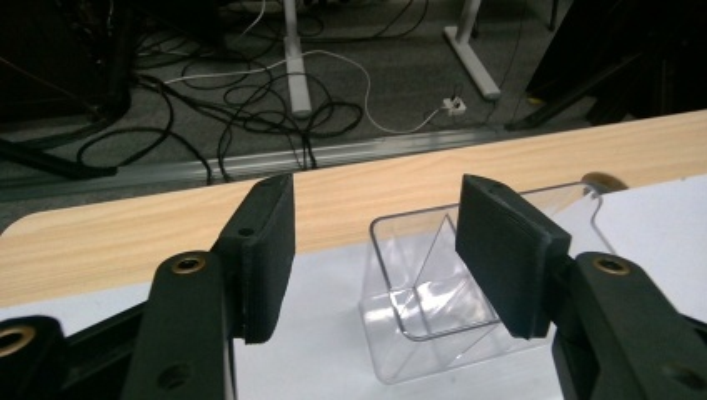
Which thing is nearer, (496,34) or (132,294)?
(132,294)

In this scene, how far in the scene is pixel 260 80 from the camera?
1380 millimetres

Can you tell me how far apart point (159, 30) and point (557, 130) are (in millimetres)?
1634

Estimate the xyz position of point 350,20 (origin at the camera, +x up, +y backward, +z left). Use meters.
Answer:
(0.837, -1.680, 0.013)

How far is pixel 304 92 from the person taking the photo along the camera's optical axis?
1298 mm

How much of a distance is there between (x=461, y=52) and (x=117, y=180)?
1.35m

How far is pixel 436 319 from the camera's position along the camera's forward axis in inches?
9.90

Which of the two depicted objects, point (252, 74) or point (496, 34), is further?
point (496, 34)

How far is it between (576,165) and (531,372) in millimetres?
231

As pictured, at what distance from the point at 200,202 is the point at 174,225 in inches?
1.19

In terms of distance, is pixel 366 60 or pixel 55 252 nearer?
pixel 55 252

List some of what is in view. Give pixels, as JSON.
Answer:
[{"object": "clear plastic organizer", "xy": [466, 307]}]

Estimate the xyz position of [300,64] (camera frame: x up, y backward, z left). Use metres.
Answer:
(0.519, -1.374, 0.200)

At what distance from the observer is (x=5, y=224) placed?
0.97 m

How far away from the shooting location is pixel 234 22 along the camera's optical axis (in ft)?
5.26

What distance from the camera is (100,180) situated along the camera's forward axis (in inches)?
42.16

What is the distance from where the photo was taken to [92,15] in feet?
3.95

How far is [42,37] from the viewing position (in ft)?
3.08
